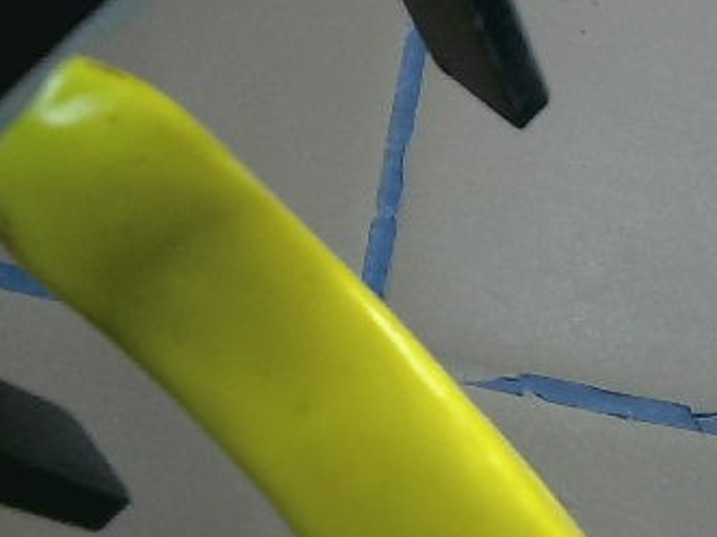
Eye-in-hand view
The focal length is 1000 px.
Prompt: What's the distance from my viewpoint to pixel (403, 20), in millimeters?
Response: 444

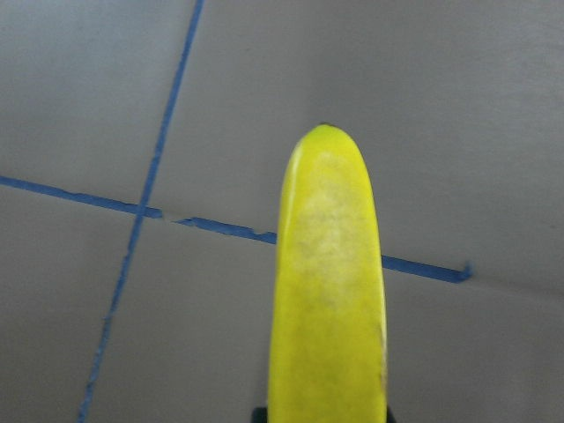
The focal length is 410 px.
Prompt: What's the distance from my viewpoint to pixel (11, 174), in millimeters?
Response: 487

